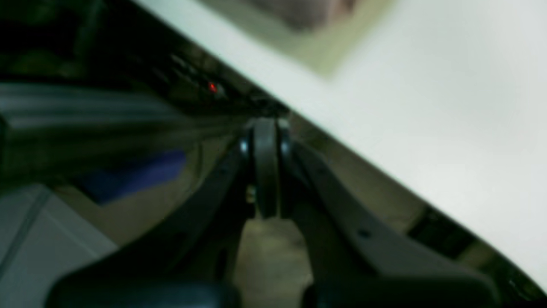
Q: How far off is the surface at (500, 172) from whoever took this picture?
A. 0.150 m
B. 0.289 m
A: A
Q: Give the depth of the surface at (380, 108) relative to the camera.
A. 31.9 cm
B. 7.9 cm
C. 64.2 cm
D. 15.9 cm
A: D
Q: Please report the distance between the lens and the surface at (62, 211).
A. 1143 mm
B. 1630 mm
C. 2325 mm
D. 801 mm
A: A
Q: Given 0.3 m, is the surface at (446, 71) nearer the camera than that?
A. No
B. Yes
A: B
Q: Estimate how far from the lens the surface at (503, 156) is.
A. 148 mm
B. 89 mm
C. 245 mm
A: A
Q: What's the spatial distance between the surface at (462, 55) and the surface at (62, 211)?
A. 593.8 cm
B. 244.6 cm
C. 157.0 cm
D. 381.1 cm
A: C
